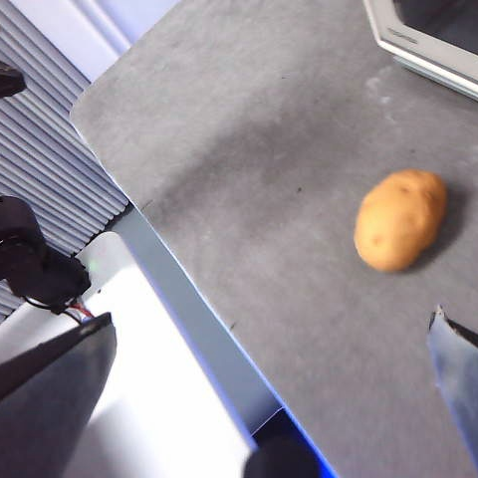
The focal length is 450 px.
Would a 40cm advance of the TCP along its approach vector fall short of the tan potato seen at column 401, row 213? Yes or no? No
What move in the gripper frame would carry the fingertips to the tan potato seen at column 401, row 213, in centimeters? It's 10.4cm to the right, 4.1cm down and 22.9cm forward.
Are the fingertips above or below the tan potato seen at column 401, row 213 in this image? In the image, the fingertips are below the tan potato seen at column 401, row 213.
